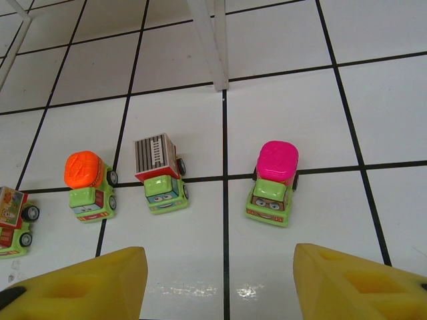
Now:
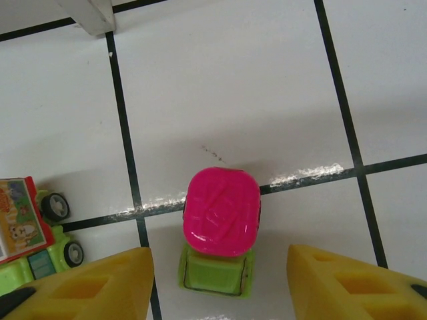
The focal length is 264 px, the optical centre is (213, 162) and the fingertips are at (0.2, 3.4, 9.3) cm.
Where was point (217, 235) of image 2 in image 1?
[275, 165]
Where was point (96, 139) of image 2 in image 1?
[207, 138]
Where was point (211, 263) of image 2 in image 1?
[269, 182]
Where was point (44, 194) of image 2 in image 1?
[178, 157]
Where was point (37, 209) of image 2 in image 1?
[176, 160]
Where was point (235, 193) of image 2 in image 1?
[286, 149]
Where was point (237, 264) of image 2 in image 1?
[282, 184]
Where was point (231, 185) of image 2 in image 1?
[284, 146]
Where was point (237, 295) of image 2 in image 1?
[282, 204]
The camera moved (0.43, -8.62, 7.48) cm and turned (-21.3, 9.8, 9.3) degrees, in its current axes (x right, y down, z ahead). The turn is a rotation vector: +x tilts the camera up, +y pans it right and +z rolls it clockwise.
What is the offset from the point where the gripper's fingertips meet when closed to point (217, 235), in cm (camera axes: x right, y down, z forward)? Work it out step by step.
Same point in image 1: (275, 165)
Lens distortion: small
Corrected for the turn = (275, 165) rotated by (21.3, -9.8, -9.3) degrees = (223, 57)
Shift in y = 57 - 235 = -178 px
Pixels from centre = 57 - 162 = -105 px
Depth = (focal length × move down - pixels from centre × move ahead) / shift = (264 × (-8.62) - (-105) × 7.48) / (-178) = (-2275.68 - (-785.4)) / (-178) = -1490.28 / (-178) = 8.4 cm
Right of the camera = (x - centre x) × depth / focal length = (217 - 213) × 8.4 / 264 = 0.1 cm
Down from the camera = (y - centre y) × depth / focal length = (235 - 162) × 8.4 / 264 = 2.3 cm
From the fingertips = (right, down, depth) - fingertips = (0.1, 2.3, 8.4) - (0.2, 3.4, 9.3) = (-0.1, -1.1, -0.9) cm
Between the fingers? maybe
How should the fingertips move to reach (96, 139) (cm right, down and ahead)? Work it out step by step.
Same point in image 1: (207, 138)
Lens distortion: small
Corrected for the turn = (207, 138) rotated by (21.3, -9.8, -9.3) degrees = (144, 34)
Shift in y = 34 - 139 = -105 px
Pixels from centre = 34 - 162 = -128 px
Depth = (focal length × move down - pixels from centre × move ahead) / shift = (264 × (-8.62) - (-128) × 7.48) / (-105) = (-2275.68 - (-957.44)) / (-105) = -1318.24 / (-105) = 12.6 cm
Right of the camera = (x - centre x) × depth / focal length = (96 - 213) × 12.6 / 264 = -5.6 cm
Down from the camera = (y - centre y) × depth / focal length = (139 - 162) × 12.6 / 264 = -1.1 cm
From the fingertips = (right, down, depth) - fingertips = (-5.6, -1.1, 12.6) - (0.2, 3.4, 9.3) = (-5.8, -4.5, 3.3) cm
Between the fingers? no
